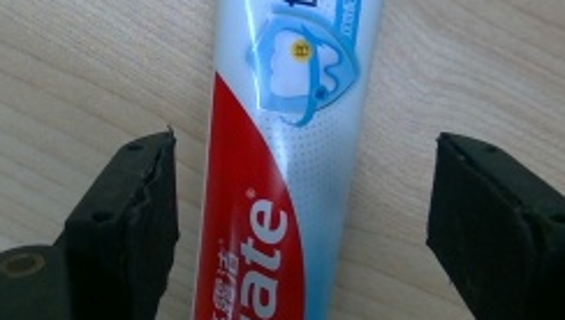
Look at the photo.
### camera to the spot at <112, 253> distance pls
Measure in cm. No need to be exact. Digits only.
7

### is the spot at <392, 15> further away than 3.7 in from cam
Yes.

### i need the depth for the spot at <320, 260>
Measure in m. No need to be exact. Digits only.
0.13

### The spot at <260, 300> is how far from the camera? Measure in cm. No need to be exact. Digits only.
13

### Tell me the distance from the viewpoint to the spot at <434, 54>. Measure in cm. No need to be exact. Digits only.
16

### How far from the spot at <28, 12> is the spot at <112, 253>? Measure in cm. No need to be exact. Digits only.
11

